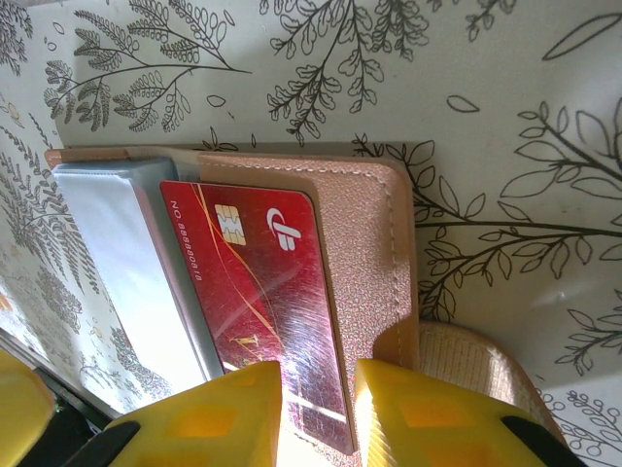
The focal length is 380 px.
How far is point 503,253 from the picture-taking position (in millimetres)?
73

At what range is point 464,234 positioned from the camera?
0.076m

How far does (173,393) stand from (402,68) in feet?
0.708

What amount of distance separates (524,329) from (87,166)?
136 mm

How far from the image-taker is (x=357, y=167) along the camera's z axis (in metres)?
0.073

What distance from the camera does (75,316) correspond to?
26.3cm

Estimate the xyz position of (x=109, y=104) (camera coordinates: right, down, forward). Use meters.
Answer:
(-0.068, -0.043, 0.125)

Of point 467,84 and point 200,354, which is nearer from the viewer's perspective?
point 467,84

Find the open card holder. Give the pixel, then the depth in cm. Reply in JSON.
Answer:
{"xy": [374, 243], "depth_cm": 7.8}

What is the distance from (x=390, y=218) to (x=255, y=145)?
42mm

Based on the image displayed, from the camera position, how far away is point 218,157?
9.7 centimetres

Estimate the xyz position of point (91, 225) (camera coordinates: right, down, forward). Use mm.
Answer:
(-82, -3, 140)

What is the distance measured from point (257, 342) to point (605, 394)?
87 millimetres

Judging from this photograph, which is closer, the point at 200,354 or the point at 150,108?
the point at 150,108

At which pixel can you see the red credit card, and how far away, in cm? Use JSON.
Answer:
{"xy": [262, 282], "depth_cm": 10.2}

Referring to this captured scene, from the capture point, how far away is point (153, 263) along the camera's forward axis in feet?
0.413

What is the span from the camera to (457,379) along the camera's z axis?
82 mm

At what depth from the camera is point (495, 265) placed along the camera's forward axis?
7.5 cm
